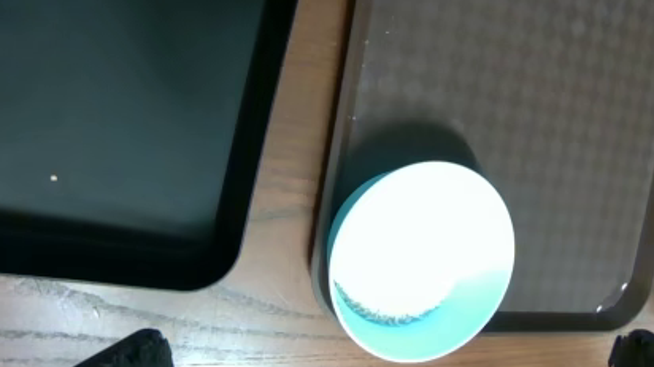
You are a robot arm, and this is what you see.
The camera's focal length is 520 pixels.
Question: Should the end effector go left or right so it's aligned with the black tray @ (89, 5)? Reply in plain English.
Answer: From the hand's current position, the black tray @ (89, 5) is to the left.

Question: left shift needed to align gripper with the white bowl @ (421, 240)?
Answer: Nope

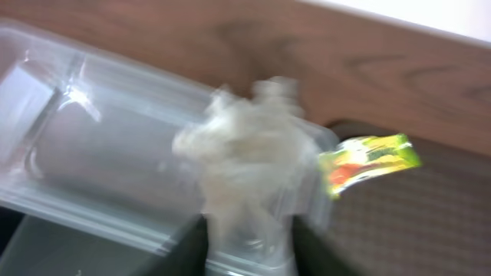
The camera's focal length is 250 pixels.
Question: Should the end effector go left or right so it's aligned with the yellow-green snack wrapper? Reply in plain English.
Answer: From the hand's current position, the yellow-green snack wrapper is to the right.

